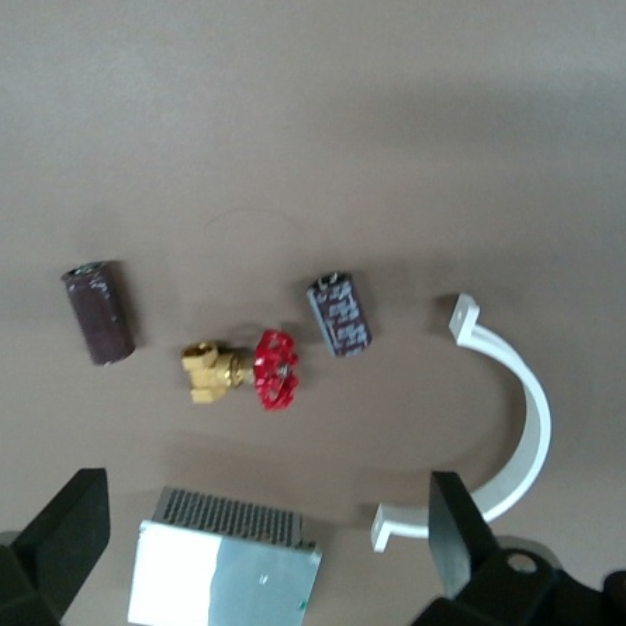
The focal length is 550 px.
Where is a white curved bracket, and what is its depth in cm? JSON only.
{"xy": [405, 521], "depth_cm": 39.8}
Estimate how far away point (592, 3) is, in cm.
29.9
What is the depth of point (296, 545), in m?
0.39
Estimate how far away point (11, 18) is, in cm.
30.7
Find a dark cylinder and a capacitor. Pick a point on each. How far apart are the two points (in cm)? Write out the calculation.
Dark cylinder: pixel (93, 296), depth ≈ 33.8 cm
Capacitor: pixel (331, 294), depth ≈ 32.9 cm
Difference in the image plane ≈ 14.7 cm
Depth difference = 33.8 − 32.9 = 0.9 cm
Total distance = √(difference in the image plane² + depth difference²) = √(14.7² + 0.9²) = 14.7 cm
